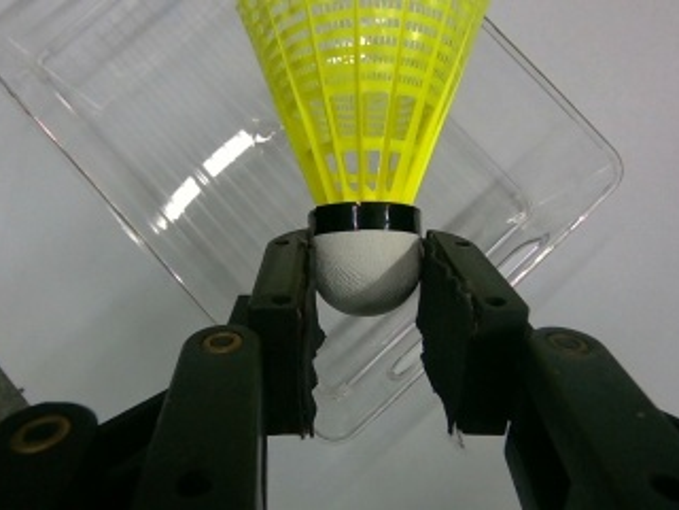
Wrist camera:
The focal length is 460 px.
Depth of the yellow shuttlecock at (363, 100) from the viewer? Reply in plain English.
Maybe 0.09 m.
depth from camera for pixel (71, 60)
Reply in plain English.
0.25 m.
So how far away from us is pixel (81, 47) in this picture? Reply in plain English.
Depth: 0.25 m.
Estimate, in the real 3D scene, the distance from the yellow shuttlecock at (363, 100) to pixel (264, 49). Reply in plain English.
0.02 m or so.
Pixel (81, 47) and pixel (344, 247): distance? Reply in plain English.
Roughly 0.24 m in a straight line.
